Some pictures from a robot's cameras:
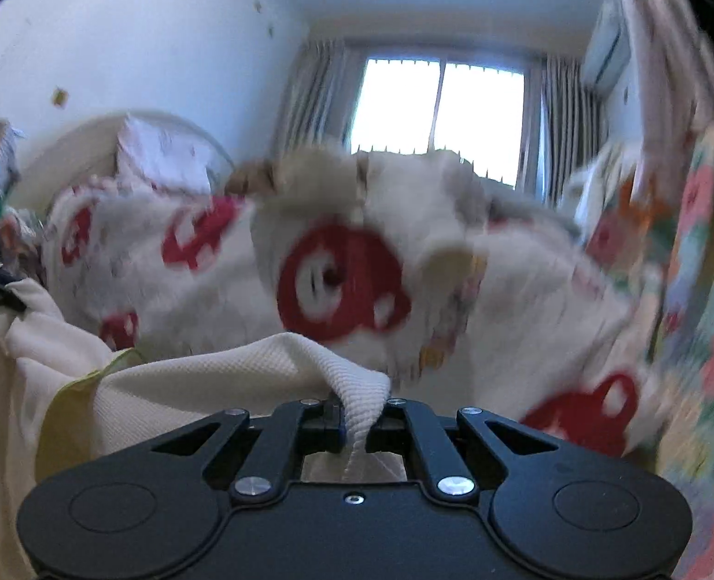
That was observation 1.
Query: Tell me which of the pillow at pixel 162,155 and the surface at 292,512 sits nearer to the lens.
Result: The surface at 292,512.
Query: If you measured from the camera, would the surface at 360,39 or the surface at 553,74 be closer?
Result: The surface at 553,74.
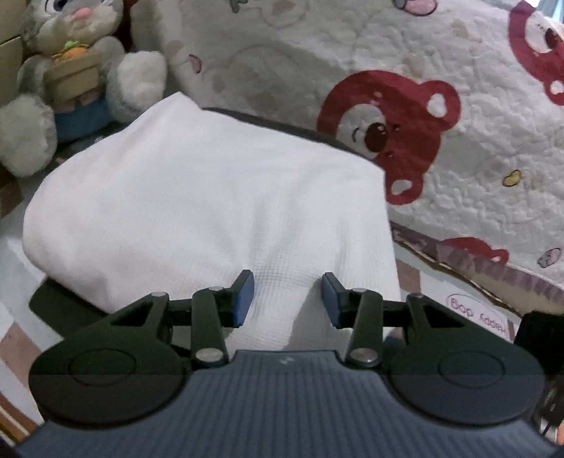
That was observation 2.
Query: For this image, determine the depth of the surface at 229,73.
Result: Roughly 39 cm.
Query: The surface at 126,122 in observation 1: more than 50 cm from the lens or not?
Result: Yes.
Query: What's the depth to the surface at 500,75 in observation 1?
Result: Roughly 228 cm.
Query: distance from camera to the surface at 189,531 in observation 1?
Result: Roughly 4 cm.
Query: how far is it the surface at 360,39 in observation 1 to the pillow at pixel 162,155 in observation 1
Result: Roughly 211 cm.
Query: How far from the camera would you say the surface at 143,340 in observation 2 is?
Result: Roughly 6 cm.
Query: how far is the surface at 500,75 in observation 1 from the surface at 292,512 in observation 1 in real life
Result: Roughly 311 cm.
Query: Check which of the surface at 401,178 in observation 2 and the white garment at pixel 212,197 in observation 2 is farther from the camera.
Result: The surface at 401,178 in observation 2.
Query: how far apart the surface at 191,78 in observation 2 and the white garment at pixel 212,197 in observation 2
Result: Roughly 32 cm.
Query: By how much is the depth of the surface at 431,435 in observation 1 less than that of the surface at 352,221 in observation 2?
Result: 11 cm.
